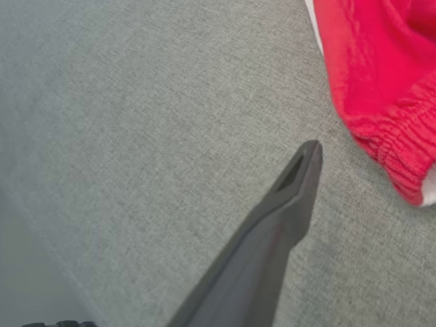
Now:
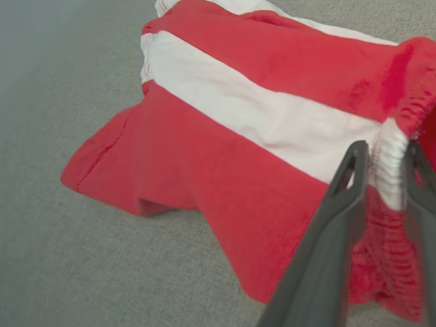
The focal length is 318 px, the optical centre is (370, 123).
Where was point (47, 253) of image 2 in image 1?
[156, 9]
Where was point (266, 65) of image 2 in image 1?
out of view
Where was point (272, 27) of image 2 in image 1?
out of view
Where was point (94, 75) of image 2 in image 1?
out of view
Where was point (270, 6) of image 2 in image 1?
out of view
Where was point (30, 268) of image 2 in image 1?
[130, 20]
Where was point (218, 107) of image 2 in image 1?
out of view
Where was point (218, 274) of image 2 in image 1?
hidden
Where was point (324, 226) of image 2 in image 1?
on the gripper
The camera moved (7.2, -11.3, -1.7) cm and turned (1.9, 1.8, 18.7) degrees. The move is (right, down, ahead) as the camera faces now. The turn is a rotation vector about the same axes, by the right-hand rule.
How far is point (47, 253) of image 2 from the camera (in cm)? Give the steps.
Match in image 1: (156, 9)
Lens distortion: too large to triangulate
Estimated depth ≈ 22.0 cm
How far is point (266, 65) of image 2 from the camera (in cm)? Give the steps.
Match in image 1: out of view, so can't triangulate
Estimated depth ≈ 17.4 cm
